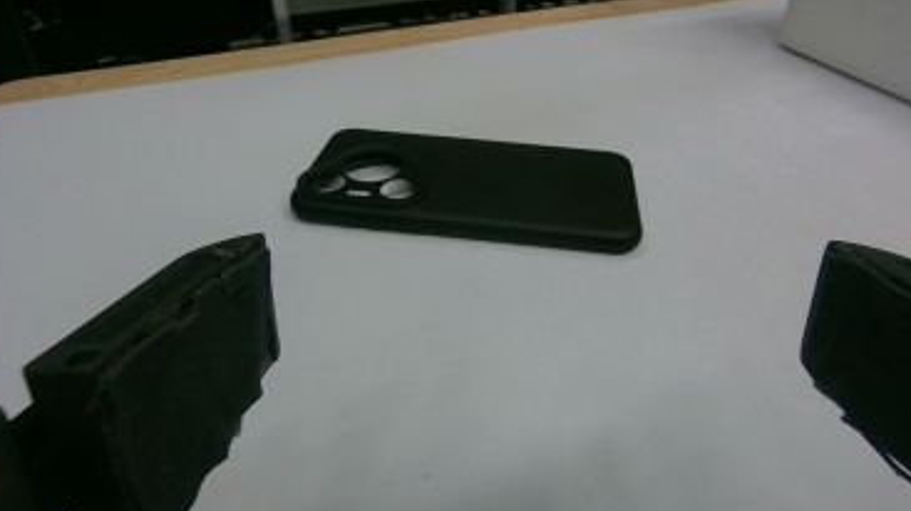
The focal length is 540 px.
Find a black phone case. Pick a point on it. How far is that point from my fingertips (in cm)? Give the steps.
Where the fingertips would meet: at (535, 274), depth ≈ 11.4 cm
Black phone case: at (455, 187), depth ≈ 26.1 cm
Forward = object depth - fingertip depth = 26.1 - 11.4 = 14.7 cm
Right of the fingertips ≈ -2.6 cm
Down from the fingertips ≈ -3.2 cm
Total distance = √(forward² + right² + down²) = √(14.7² + (-2.6)² + (-3.2)²) = 15.3 cm
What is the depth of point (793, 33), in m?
0.441
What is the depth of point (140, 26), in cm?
156.0
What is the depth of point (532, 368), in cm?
19.4
